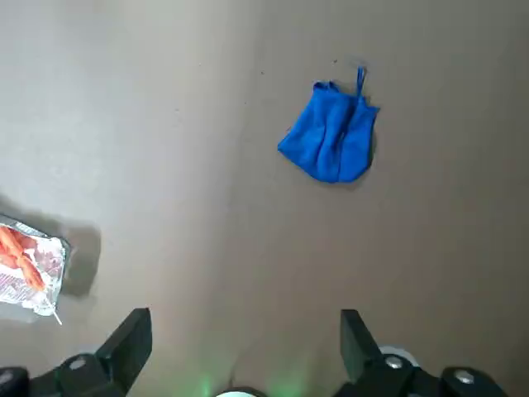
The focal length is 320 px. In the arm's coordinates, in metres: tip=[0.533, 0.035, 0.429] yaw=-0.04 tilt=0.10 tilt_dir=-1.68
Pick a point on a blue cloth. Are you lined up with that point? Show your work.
Blue cloth: at (327, 142)
Going straight down, the gripper lands at: (263, 178)
Error right in the picture ≈ 0.110 m
Error up in the picture ≈ 0.063 m
Picture right, in the arm's axes = (cos(yaw), sin(yaw)) = (cos(-0.04), sin(-0.04)) = (0.999, -0.040)
Picture up, in the arm's axes = (-sin(yaw), cos(yaw)) = (0.040, 0.999)
Move = error right × picture right + error up × picture up = 0.110 × (0.999, -0.040) + 0.063 × (0.040, 0.999) = (0.112, 0.059) m
Goal = tip + move = (0.533, 0.035) + (0.112, 0.059) = (0.645, 0.094) m
Distance to move = √(0.112² + 0.059²) = 0.127 m
Lined up (within 0.02 m)? 0.127 ≥ 0.02, so no
